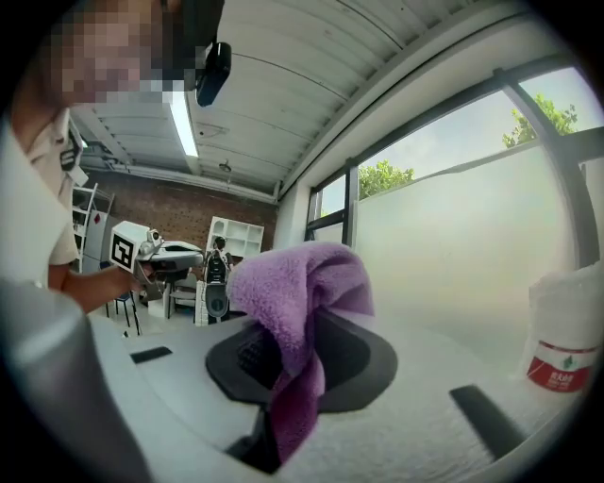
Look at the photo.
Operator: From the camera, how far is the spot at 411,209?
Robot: Estimated at 89.4 cm.
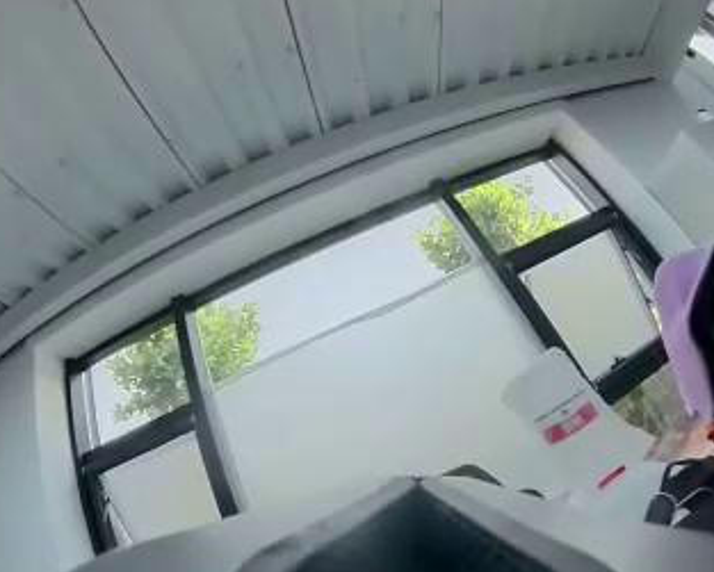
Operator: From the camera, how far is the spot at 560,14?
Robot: Estimated at 151.8 cm.
